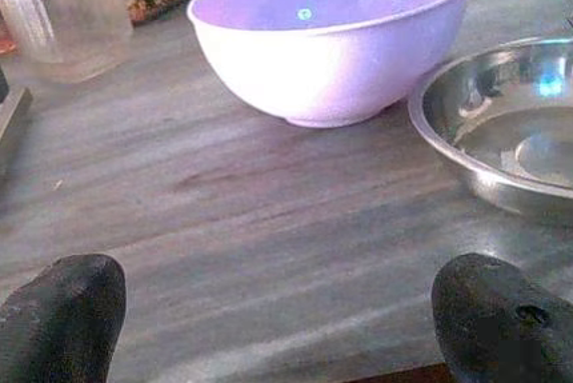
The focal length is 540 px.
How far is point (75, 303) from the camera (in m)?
0.079
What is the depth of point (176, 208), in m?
0.239
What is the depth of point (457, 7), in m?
0.221
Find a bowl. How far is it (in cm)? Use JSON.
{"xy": [336, 30], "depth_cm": 20.6}
